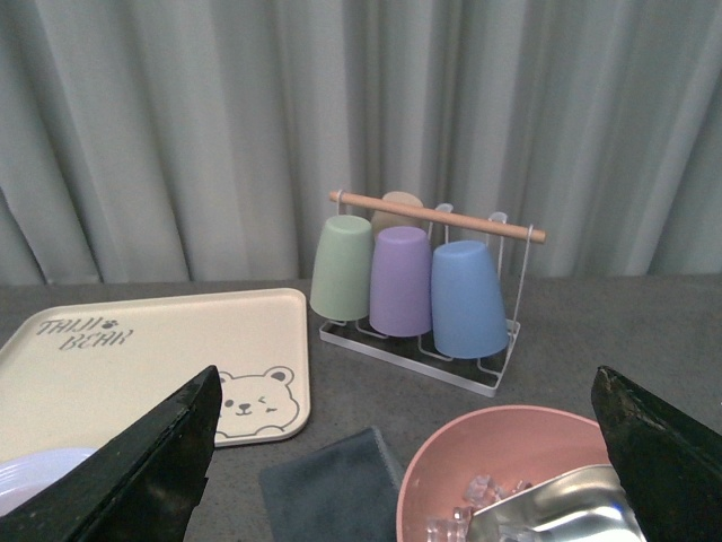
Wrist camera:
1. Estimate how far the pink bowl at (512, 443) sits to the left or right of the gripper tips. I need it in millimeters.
Right: 110 mm
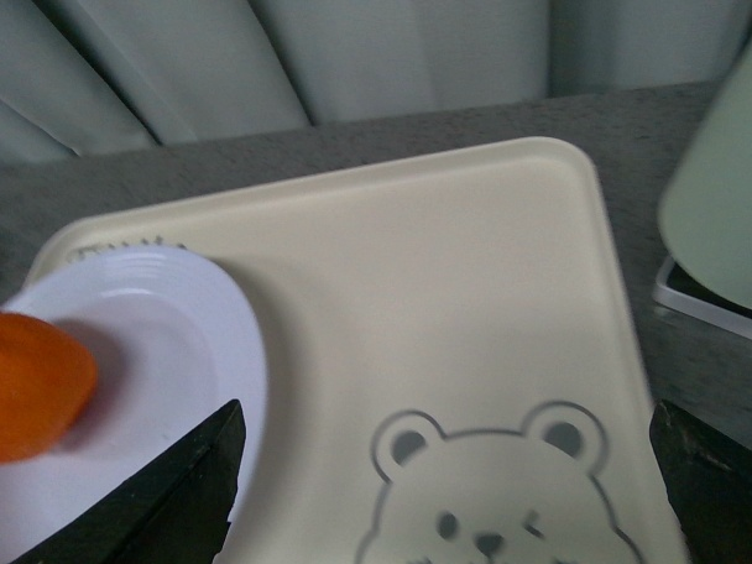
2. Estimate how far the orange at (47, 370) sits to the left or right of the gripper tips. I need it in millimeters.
Left: 178 mm
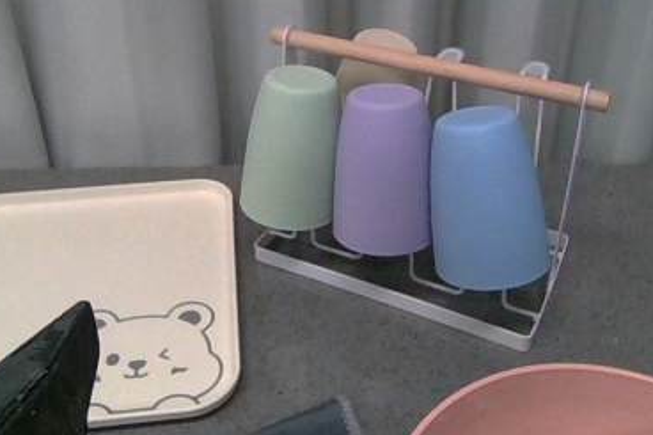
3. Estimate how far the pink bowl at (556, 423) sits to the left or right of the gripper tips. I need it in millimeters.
Right: 111 mm
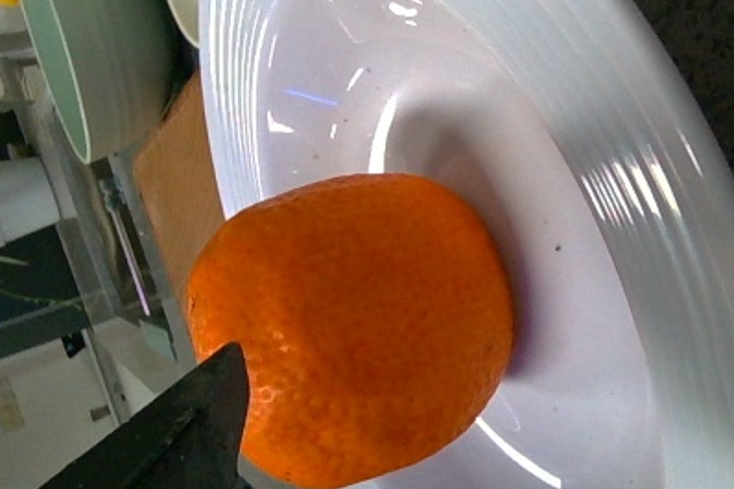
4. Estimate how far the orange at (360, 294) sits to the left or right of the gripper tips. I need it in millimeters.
Left: 30 mm
